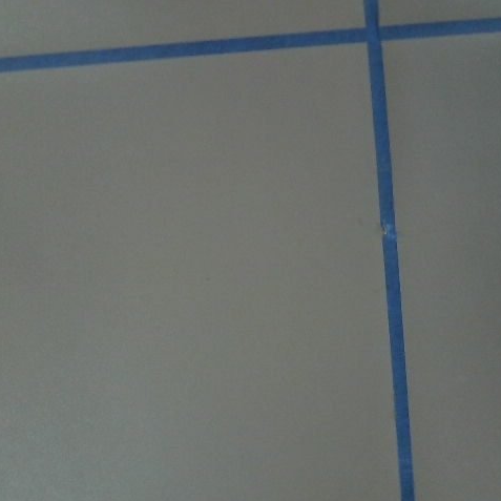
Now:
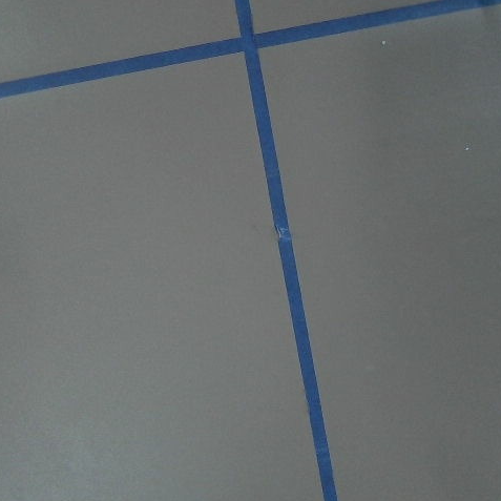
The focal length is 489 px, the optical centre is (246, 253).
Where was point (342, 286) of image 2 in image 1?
[443, 291]
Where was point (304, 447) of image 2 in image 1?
[386, 457]
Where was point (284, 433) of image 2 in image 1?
[367, 439]
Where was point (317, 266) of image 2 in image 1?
[420, 268]
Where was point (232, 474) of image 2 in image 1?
[309, 478]
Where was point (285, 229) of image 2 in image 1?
[391, 226]
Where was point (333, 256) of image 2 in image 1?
[437, 259]
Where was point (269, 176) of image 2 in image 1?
[379, 171]
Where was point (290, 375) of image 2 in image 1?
[380, 379]
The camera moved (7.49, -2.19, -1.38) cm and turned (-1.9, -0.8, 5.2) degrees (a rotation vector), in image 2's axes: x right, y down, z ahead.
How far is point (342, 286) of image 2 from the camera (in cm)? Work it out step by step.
Match in image 1: (443, 291)
Lens distortion: small
With the camera's turn undone = (443, 291) rotated by (1.9, 0.8, -5.2) degrees = (453, 257)
Parallax in x = 453 - 342 = 111 px
Pixels from centre = 453 - 246 = 207 px
Depth = (focal length × move right - pixels from centre × move ahead) / parallax = (489 × 7.49 - 207 × (-1.38)) / 111 = (3662.61 - (-285.66)) / 111 = 3948.27 / 111 = 35.6 cm
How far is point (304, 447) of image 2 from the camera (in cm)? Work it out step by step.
Match in image 1: (386, 457)
Lens distortion: small
With the camera's turn undone = (386, 457) rotated by (1.9, 0.8, -5.2) degrees = (409, 425)
Parallax in x = 409 - 304 = 105 px
Pixels from centre = 409 - 246 = 163 px
Depth = (focal length × move right - pixels from centre × move ahead) / parallax = (489 × 7.49 - 163 × (-1.38)) / 105 = (3662.61 - (-224.94)) / 105 = 3887.55 / 105 = 37.0 cm
